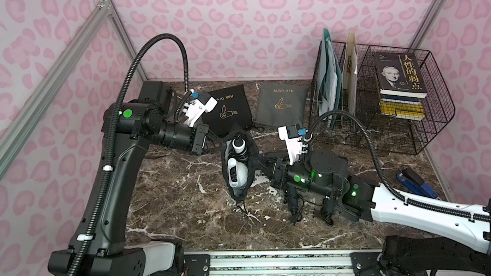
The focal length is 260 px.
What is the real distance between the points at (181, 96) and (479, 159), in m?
1.113
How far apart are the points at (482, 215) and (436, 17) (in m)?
0.810
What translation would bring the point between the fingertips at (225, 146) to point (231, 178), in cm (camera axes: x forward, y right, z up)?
1.9, 1.3, -8.4
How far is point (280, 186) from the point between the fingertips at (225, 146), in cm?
16.4
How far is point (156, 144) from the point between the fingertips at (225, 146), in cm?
16.4
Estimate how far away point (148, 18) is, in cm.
103.6
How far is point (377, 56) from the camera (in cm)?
100.4
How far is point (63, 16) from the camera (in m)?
0.773
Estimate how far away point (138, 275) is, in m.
0.442
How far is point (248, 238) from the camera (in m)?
0.805
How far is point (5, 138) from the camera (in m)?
0.573
